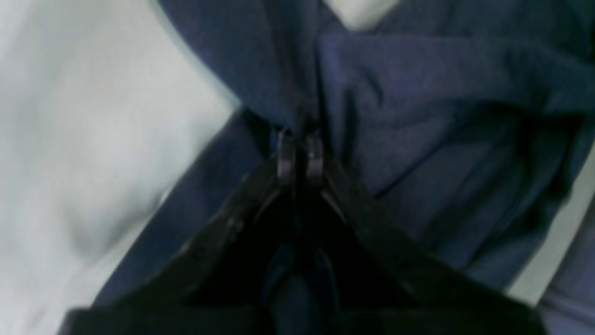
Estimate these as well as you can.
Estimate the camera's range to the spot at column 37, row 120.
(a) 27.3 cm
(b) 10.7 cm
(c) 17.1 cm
(b)
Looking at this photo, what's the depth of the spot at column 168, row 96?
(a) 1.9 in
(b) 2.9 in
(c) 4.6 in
(c)
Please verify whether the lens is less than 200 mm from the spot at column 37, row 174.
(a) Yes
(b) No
(a)
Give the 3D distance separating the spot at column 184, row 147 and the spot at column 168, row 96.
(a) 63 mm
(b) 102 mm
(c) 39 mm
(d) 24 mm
(d)
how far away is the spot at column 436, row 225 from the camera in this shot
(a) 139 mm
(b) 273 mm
(a)
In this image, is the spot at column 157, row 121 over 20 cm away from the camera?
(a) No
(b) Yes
(a)
